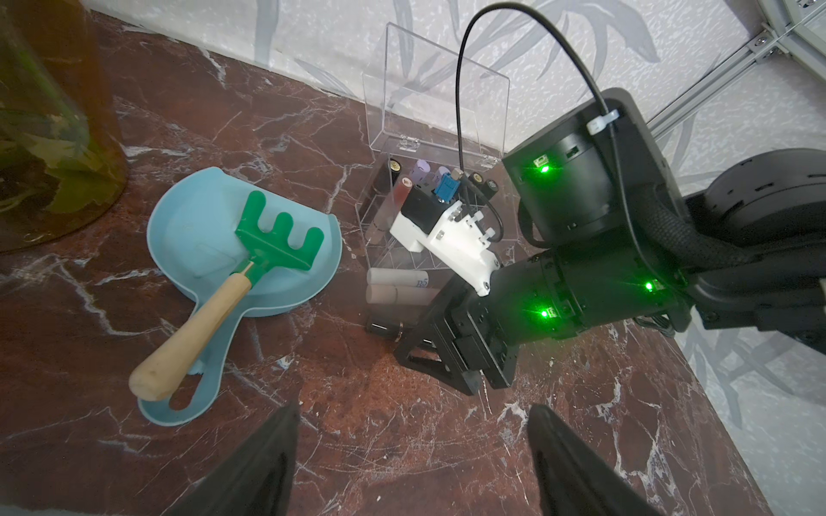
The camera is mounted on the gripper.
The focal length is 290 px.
Prompt: Left or right: which way must the jaws travel to line up with the white tube @ (380, 276)?
Options: left | right
Response: left

Prompt: The white tube @ (380, 276): how far in front of the fingers, along the direction the hand points?
Options: 6.7 cm | 11.5 cm | 34.0 cm | 19.7 cm
Response: 19.7 cm

Prompt: Please report the left/right offset of the blue dustpan from the gripper.
Options: left: 18.0 cm | right: 18.0 cm
Response: left: 18.0 cm

